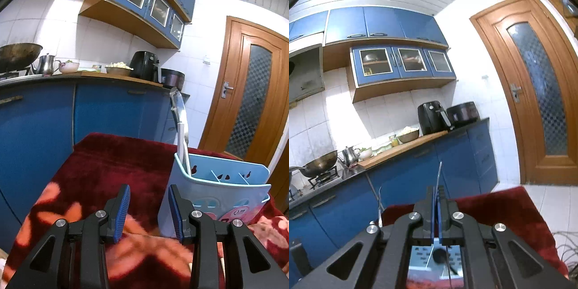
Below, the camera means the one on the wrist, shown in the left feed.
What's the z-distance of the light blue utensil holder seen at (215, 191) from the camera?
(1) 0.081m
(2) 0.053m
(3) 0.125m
(3) 0.125m
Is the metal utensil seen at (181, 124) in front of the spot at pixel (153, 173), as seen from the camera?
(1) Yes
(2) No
(1) Yes
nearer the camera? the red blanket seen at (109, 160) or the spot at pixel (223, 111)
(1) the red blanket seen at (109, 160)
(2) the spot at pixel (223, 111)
(1) the red blanket seen at (109, 160)
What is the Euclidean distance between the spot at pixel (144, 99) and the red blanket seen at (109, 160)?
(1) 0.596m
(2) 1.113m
(1) 0.596m
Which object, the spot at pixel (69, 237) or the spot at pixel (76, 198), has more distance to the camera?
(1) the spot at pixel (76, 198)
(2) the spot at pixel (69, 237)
(1) the spot at pixel (76, 198)
